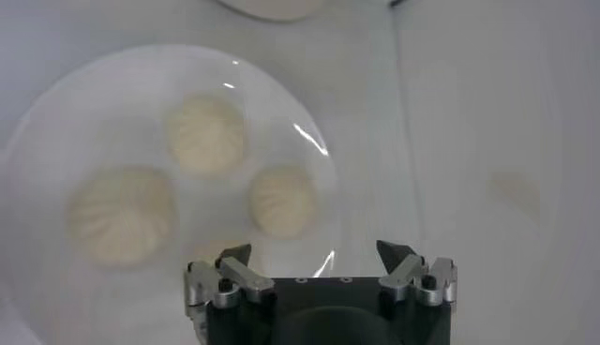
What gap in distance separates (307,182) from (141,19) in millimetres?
246

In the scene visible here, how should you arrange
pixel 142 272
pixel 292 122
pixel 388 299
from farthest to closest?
pixel 292 122 > pixel 142 272 > pixel 388 299

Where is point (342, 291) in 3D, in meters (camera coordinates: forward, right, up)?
(0.156, 0.020, -0.057)

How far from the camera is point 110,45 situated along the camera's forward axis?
0.952 ft

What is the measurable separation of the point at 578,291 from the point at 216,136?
436 mm

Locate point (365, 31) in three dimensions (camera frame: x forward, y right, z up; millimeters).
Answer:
(508, 104, 242)

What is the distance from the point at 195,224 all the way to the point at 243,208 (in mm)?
53

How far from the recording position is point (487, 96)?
430 mm

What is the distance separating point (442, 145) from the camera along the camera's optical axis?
0.48 m

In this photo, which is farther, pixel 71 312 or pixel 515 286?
pixel 515 286

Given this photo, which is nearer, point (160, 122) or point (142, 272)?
point (142, 272)

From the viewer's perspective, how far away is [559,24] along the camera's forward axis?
37.2 cm

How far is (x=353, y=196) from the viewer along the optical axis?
0.43 meters

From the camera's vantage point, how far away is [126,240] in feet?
0.87

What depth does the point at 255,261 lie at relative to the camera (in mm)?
330

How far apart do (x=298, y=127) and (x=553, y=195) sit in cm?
31.4

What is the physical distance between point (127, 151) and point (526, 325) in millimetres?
495

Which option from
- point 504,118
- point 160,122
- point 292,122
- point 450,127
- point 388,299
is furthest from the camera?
point 450,127

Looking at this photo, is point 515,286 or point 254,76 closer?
point 254,76

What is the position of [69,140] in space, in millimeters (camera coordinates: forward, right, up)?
(250, -190, 31)

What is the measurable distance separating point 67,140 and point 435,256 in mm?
487

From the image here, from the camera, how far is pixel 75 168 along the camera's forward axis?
0.25m

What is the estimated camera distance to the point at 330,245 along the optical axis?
371 millimetres
